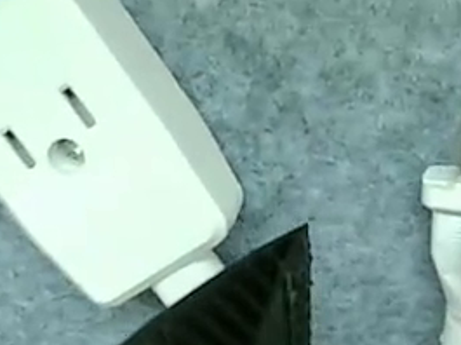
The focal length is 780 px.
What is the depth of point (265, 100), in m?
0.14
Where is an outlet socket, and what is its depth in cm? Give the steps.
Location: (73, 133)
Edges: (8, 208), (174, 78)
Size in pixels = √((174 - 8)² + (208 - 78)²) = 211 px
Actual size ≈ 3.3 cm
Distance from the camera = focal length · actual size / size in pixels = 780 · 3.3 / 211 = 12.2 cm
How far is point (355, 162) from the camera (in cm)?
13.7
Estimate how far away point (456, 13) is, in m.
0.13
